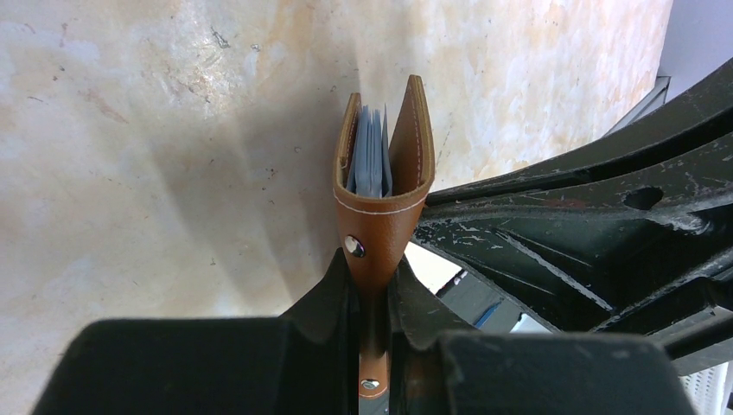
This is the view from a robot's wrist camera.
Which is the more distant of the spot at (521, 254) and the spot at (695, 175)? Answer in a sentence.
The spot at (521, 254) is further.

20 centimetres — is the spot at (321, 292) closer than that to the camera? (Y/N)
Y

depth from camera for the spot at (67, 322)
Answer in a sentence.
It's about 10.9 centimetres away.

please estimate depth for the spot at (2, 200)
Tell me briefly.
Depth: 9.2 centimetres.

How far is the spot at (701, 316) located from the spot at (2, 200)? Tell me briefly.
Approximately 19.2 centimetres.

Estimate the distance that separates the spot at (67, 322) and the spot at (521, 254). Tell me briefly.
Estimated: 15.0 centimetres.

Depth of the spot at (701, 316) from the viewer? Tell me briefly.
Estimated at 10.7 centimetres.

